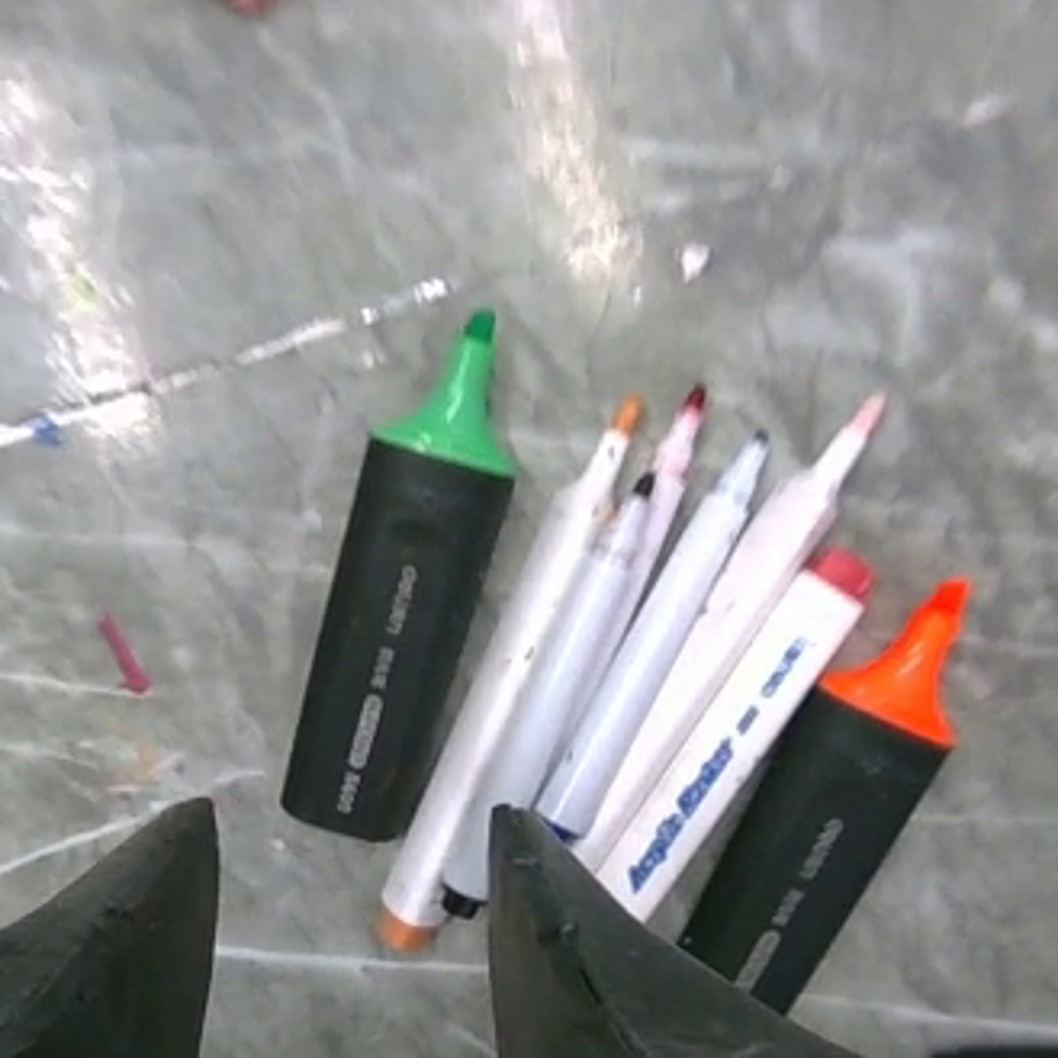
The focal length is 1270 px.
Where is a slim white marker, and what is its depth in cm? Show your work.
Location: (786, 532)
Endpoints: (601, 804), (879, 394)
Size in the image = √((879 − 601)² + (804 − 394)²) = 495 px
True size ≈ 8.9 cm
Distance = focal length × true size ÷ size in the image = 1270 × 8.9 ÷ 495 = 22.8 cm
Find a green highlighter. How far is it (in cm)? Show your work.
Location: (435, 477)
Endpoints: (342, 830), (482, 311)
Size in the image = √((482 − 342)² + (830 − 311)²) = 538 px
True size ≈ 9.8 cm
Distance = focal length × true size ÷ size in the image = 1270 × 9.8 ÷ 538 = 23.1 cm
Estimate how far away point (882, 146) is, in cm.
22.3
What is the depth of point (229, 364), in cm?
23.8
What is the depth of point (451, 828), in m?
0.24
